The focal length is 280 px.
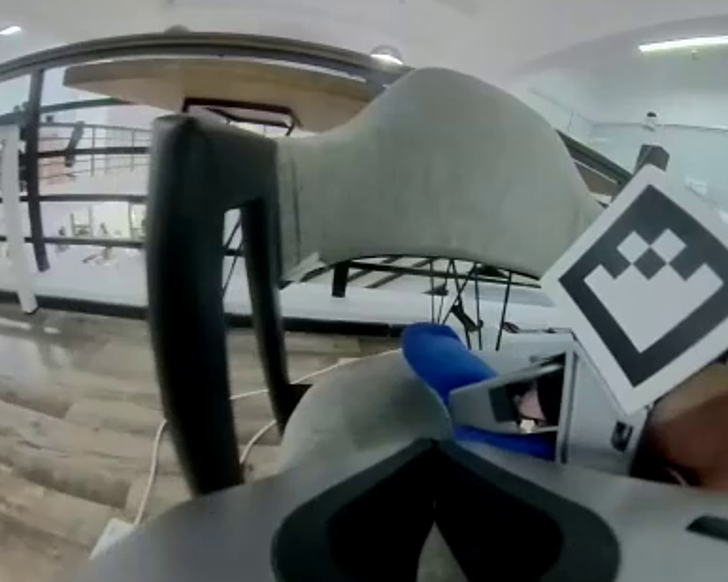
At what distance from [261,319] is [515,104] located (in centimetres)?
44.1

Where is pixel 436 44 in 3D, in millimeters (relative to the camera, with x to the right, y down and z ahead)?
(1056, -4390, 4016)

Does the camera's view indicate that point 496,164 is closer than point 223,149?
No

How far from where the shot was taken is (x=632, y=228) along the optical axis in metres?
0.069

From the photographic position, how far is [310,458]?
180mm

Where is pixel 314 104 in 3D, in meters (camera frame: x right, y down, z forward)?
(-0.090, -0.298, 0.421)

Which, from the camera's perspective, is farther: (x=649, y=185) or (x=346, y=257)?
(x=346, y=257)

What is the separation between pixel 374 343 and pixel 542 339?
0.613 m

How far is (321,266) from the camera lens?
0.886 ft

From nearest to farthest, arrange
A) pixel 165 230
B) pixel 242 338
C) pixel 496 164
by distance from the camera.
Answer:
pixel 165 230 < pixel 496 164 < pixel 242 338

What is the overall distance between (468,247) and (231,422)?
1.208ft

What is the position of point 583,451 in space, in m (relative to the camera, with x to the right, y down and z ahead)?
(0.083, 0.064, 0.080)

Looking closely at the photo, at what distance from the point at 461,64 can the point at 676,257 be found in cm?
504.7

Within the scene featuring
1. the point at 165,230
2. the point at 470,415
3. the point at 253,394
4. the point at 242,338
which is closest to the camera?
the point at 165,230

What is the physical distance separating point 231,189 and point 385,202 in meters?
0.235

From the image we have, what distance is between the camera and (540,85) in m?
2.874

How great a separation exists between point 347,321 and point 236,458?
0.980 m

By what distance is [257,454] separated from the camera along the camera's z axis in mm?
610

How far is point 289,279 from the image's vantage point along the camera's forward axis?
0.762ft

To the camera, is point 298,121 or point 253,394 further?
point 253,394

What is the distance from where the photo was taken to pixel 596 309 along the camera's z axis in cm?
7.7

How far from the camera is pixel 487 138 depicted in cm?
34.3

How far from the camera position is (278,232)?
205 millimetres
